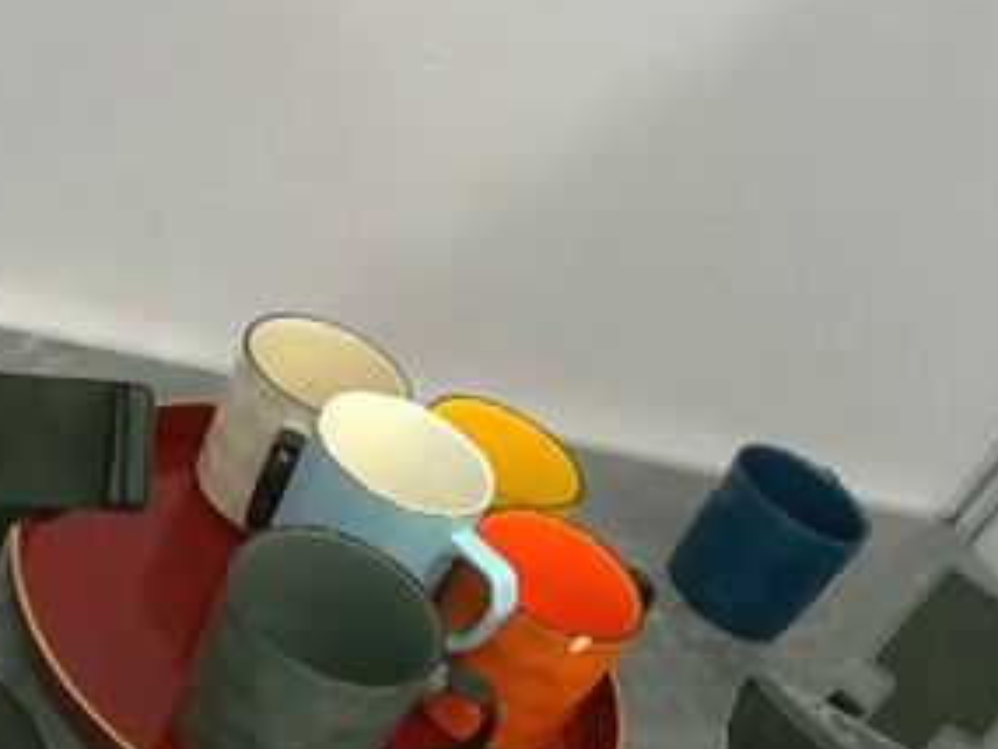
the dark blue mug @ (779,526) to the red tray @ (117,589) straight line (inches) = 14.7
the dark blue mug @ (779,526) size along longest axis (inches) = 4.7
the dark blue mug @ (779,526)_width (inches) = 3.3
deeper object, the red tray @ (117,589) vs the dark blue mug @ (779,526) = dark blue mug
